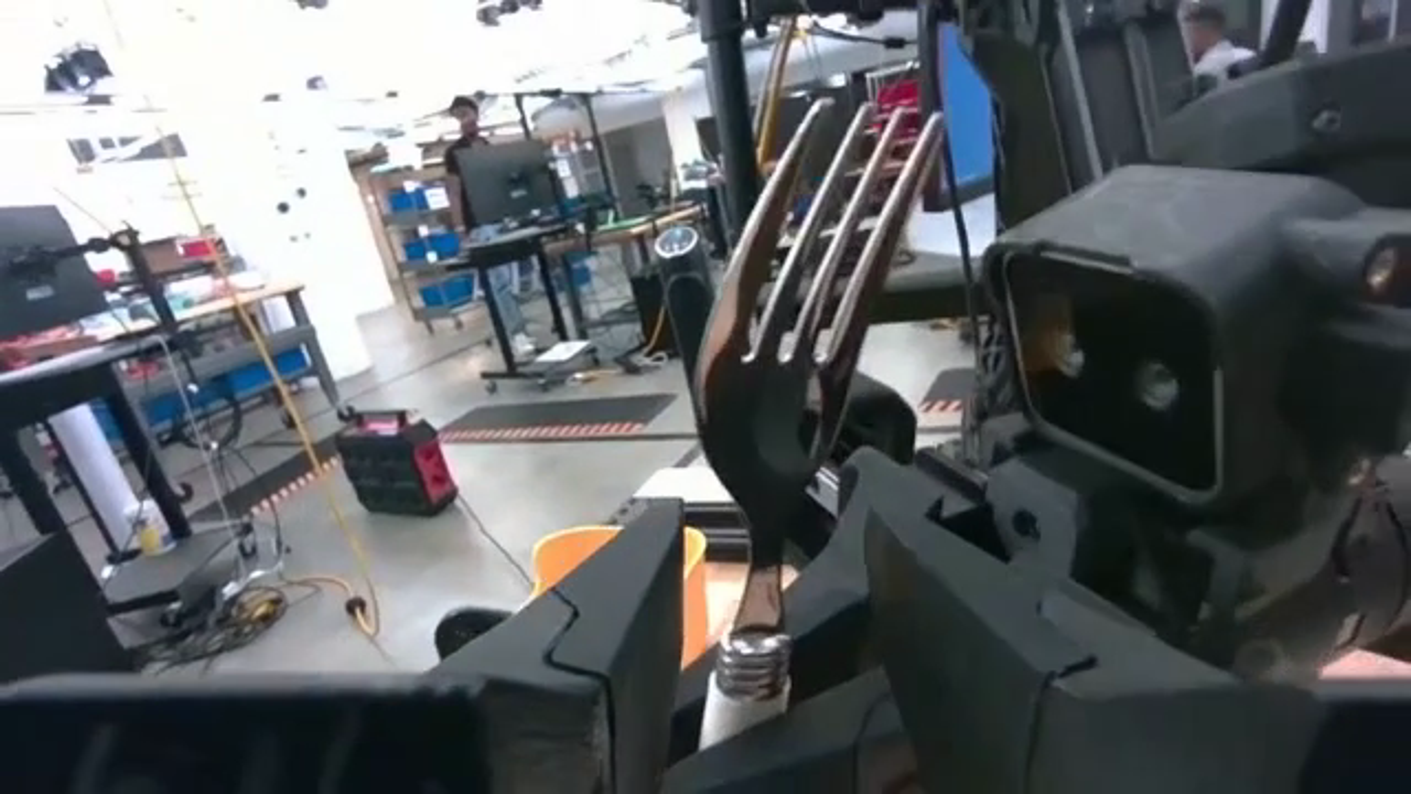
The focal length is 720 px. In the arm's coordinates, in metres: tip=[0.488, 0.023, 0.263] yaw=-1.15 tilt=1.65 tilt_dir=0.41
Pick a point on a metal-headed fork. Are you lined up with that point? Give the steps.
Metal-headed fork: pixel (761, 376)
Where the gripper would land if lowered vertically: (790, 603)
Error right in the picture ≈ 0.001 m
Error up in the picture ≈ 0.005 m
Picture right, in the arm's axes = (cos(yaw), sin(yaw)) = (cos(-1.15), sin(-1.15)) = (0.408, -0.913)
Picture up, in the arm's axes = (-sin(yaw), cos(yaw)) = (0.913, 0.408)
Move = error right × picture right + error up × picture up = 0.001 × (0.408, -0.913) + 0.005 × (0.913, 0.408) = (0.005, 0.001) m
Target = tip + move = (0.488, 0.023) + (0.005, 0.001) = (0.493, 0.024) m
Length of the move = √(0.005² + 0.001²) = 0.005 m
Lined up (within 0.02 m)? 0.005 < 0.02, so yes
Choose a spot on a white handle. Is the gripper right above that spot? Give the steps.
White handle: pixel (733, 715)
Where the gripper would land if lowered vertically: (790, 603)
Error right in the picture ≈ -0.012 m
Error up in the picture ≈ -0.005 m
Picture right, in the arm's axes = (cos(yaw), sin(yaw)) = (cos(-1.15), sin(-1.15)) = (0.408, -0.913)
Picture up, in the arm's axes = (-sin(yaw), cos(yaw)) = (0.913, 0.408)
Move = error right × picture right + error up × picture up = -0.012 × (0.408, -0.913) + (-0.005) × (0.913, 0.408) = (-0.009, 0.009) m
Target = tip + move = (0.488, 0.023) + (-0.009, 0.009) = (0.479, 0.032) m
Length of the move = √((-0.009)² + 0.009²) = 0.013 m
Lined up (within 0.02 m)? 0.013 < 0.02, so yes
